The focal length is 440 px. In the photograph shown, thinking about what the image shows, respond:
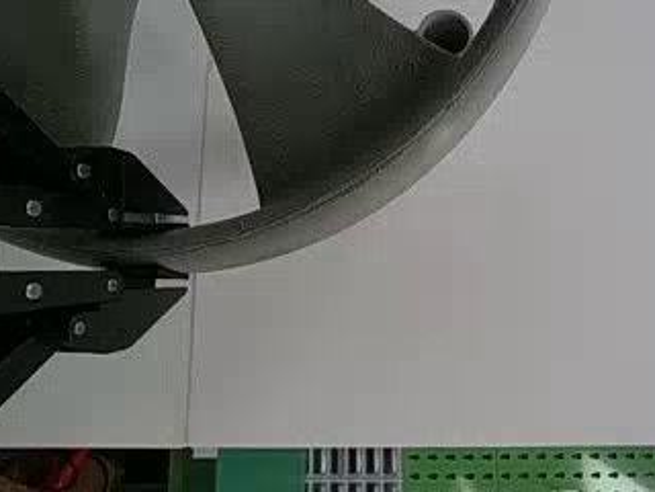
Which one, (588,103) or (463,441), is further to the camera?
(588,103)

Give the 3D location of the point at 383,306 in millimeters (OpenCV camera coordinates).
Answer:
(49, 52, 378)

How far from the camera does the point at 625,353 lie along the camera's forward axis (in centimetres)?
35.9

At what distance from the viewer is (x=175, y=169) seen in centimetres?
40.8

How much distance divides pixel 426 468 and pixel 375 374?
96.6 cm

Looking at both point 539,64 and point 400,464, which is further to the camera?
point 400,464

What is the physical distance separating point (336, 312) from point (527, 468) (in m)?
1.09

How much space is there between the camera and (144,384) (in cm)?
38.3

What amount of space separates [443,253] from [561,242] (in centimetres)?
10.7

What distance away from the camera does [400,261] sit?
1.255 ft

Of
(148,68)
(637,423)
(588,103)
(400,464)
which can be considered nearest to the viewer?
(637,423)

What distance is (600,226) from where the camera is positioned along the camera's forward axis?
37.5 cm

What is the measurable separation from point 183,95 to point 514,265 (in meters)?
0.34

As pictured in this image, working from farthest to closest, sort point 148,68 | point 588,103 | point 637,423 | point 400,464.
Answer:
point 400,464 > point 148,68 > point 588,103 > point 637,423

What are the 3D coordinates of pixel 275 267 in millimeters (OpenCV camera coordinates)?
(-44, 19, 389)

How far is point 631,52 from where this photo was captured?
15.56 inches

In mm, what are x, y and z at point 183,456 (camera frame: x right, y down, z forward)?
(-125, 183, 392)

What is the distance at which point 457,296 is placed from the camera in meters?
0.38

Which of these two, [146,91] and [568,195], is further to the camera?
[146,91]

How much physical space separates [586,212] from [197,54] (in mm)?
385

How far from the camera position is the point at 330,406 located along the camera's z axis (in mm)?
369

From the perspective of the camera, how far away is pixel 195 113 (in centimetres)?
41.4

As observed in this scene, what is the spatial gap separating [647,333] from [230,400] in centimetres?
36.4
